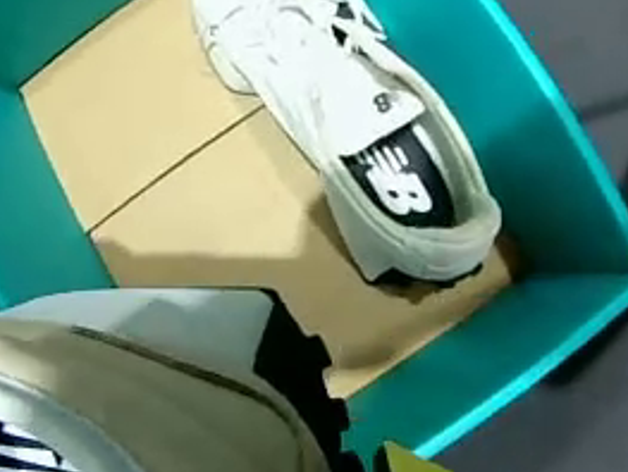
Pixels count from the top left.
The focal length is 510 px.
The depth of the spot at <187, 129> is 35.9 cm.
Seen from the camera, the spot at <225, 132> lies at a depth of 36.1 cm.
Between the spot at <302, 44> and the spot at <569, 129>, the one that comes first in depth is the spot at <569, 129>.
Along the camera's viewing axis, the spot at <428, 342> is 35.7 cm out.
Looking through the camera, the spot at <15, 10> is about 28.0 cm away.
